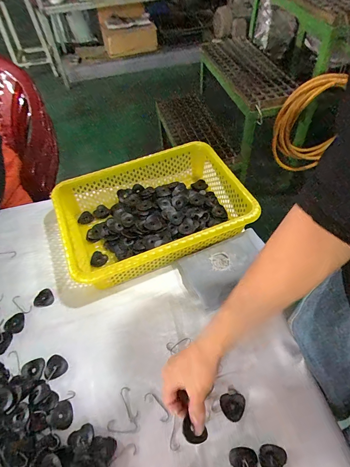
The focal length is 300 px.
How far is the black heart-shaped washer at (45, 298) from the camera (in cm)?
54.4
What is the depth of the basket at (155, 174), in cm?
59.8
